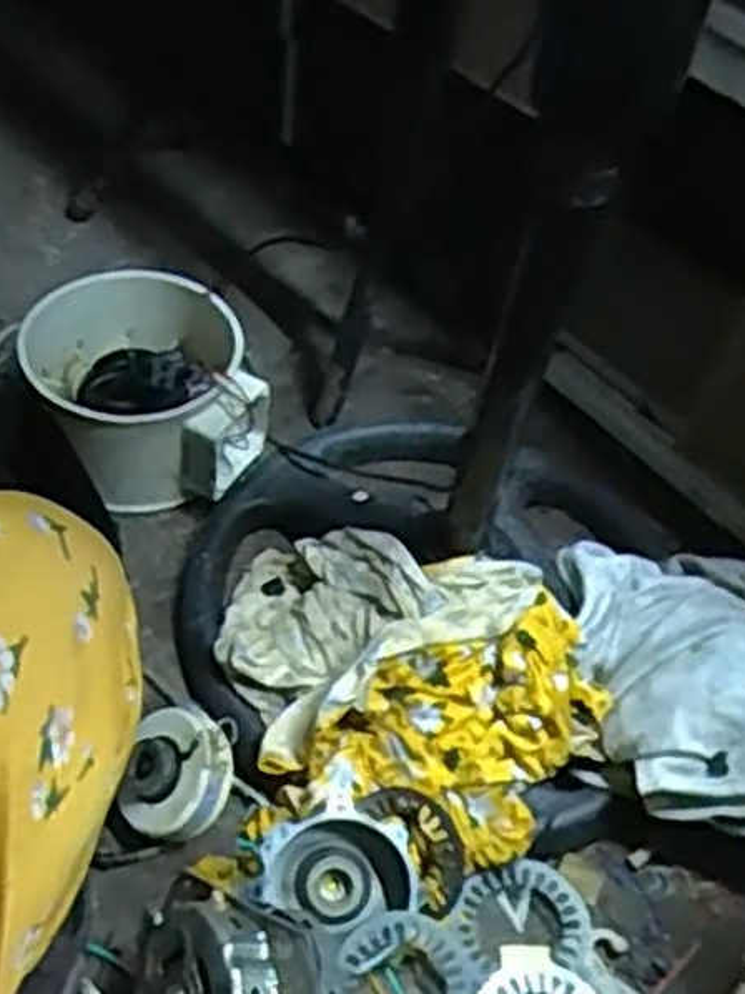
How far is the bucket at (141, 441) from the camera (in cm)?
109.8
